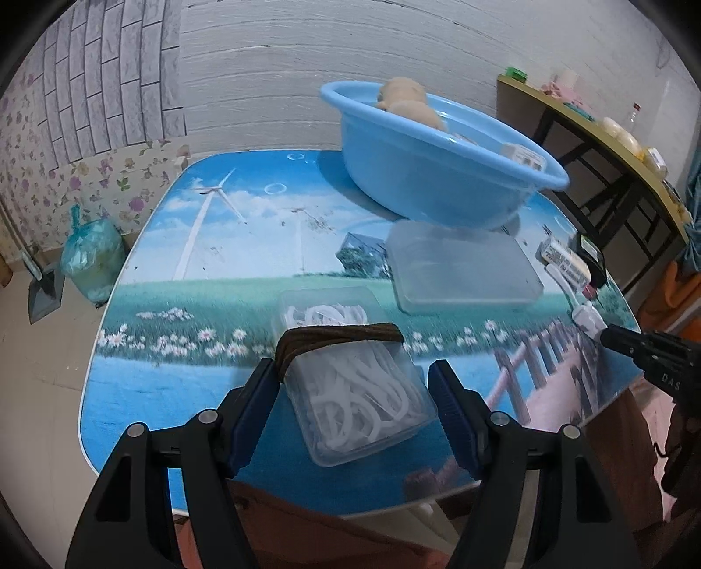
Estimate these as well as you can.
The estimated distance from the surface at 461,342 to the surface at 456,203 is 103 mm.
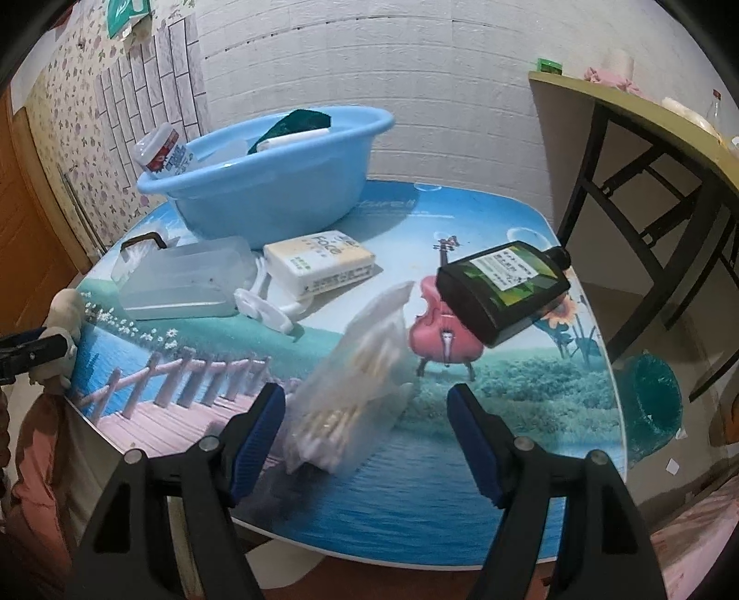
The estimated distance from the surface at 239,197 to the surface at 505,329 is 192 mm.
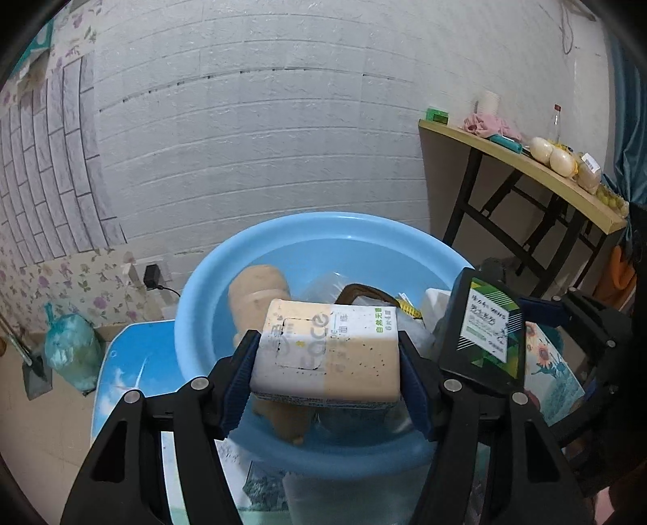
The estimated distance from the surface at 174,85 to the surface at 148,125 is 115 mm.
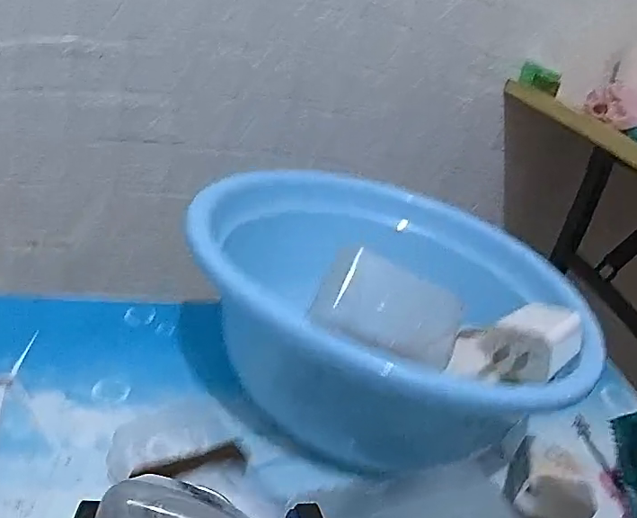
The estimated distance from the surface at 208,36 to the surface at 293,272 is 454 mm.
